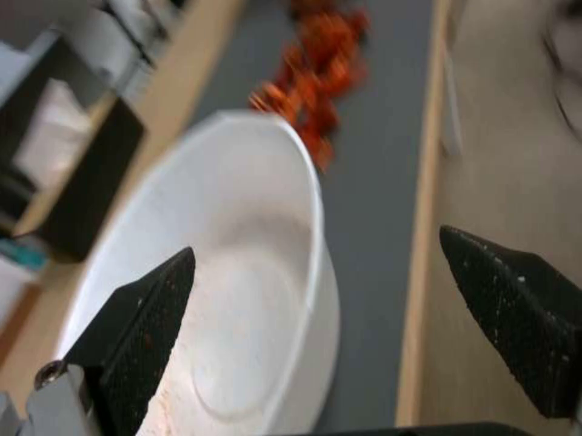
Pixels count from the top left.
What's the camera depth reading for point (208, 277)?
0.332 m
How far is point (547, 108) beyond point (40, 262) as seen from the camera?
0.618 m
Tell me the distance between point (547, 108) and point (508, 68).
0.222 m
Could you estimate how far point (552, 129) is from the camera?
1.113 m
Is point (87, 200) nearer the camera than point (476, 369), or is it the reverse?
Point (87, 200)
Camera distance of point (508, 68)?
1.281 m
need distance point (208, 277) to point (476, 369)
0.925 m
